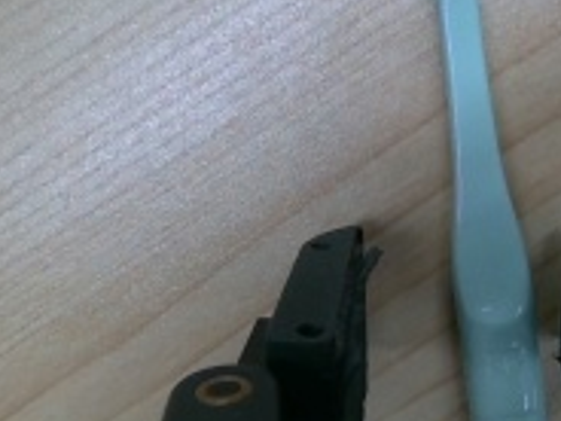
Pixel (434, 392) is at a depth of 11.2 cm.
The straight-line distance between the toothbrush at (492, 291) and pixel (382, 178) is 2.5 cm.
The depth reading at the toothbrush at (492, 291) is 10.1 cm.
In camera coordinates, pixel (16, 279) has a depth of 12.2 cm.
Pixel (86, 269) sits 12.0 cm from the camera.
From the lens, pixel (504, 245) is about 10.0 cm away.
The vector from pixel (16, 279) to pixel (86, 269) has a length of 1.3 cm.
